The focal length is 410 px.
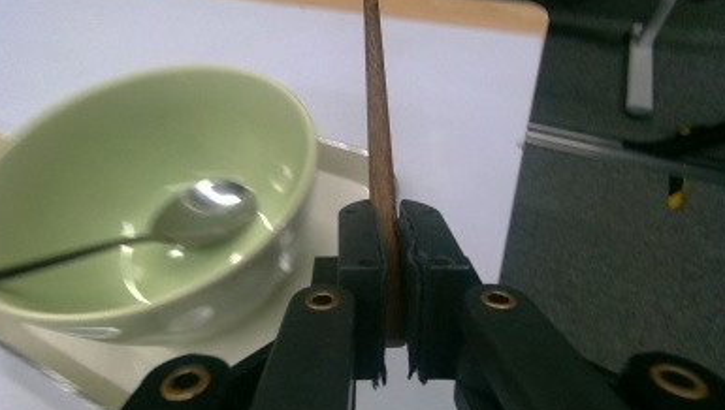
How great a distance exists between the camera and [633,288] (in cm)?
91.1

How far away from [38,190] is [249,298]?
0.097 m

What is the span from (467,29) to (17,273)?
320 mm

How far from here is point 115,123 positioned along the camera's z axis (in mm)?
178

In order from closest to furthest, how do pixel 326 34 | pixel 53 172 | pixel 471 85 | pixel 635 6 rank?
pixel 53 172, pixel 471 85, pixel 326 34, pixel 635 6

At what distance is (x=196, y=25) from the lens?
1.137 ft

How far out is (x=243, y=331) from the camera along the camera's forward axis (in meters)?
0.171

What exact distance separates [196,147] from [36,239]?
76 millimetres

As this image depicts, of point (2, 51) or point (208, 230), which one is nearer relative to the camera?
point (208, 230)

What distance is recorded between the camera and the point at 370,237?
0.285 feet

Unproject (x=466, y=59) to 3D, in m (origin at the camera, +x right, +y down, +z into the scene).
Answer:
(0.075, -0.106, 0.299)

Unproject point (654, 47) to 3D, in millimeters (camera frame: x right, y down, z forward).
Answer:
(1048, -565, 1493)

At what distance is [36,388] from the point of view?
160mm

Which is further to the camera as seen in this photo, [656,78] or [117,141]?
[656,78]

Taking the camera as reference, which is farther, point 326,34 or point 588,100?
point 588,100

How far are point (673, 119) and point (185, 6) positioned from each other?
140.9cm

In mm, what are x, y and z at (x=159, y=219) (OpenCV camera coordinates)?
(-88, 6, 174)

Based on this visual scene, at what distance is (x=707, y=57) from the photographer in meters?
1.447

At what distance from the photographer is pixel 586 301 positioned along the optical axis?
2.935 ft

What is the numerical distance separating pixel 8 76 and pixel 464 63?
1.139ft

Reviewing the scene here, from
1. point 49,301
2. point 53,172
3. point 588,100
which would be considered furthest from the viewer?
point 588,100

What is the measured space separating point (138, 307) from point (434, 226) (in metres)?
0.080

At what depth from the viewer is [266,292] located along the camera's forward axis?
0.517ft
